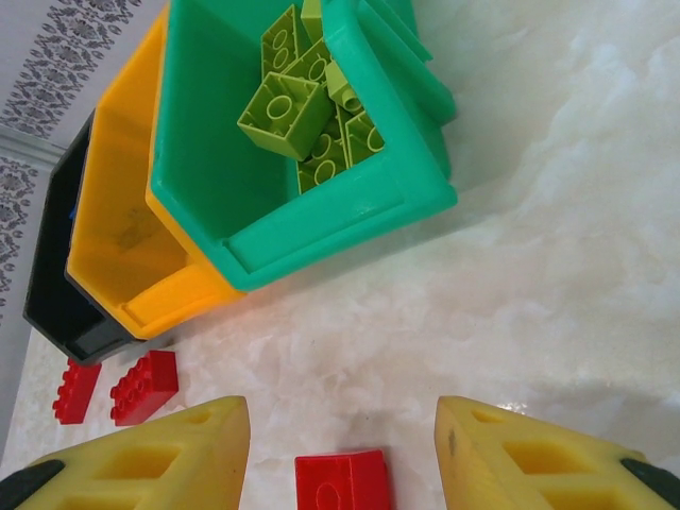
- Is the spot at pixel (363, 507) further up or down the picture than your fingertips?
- The spot at pixel (363, 507) is further down in the picture.
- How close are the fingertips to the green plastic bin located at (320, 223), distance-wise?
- I estimate 3.6 in.
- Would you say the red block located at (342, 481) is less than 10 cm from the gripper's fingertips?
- Yes.
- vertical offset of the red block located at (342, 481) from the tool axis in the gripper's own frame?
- The gripper should go 2.7 in down.
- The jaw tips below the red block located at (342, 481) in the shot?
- No.
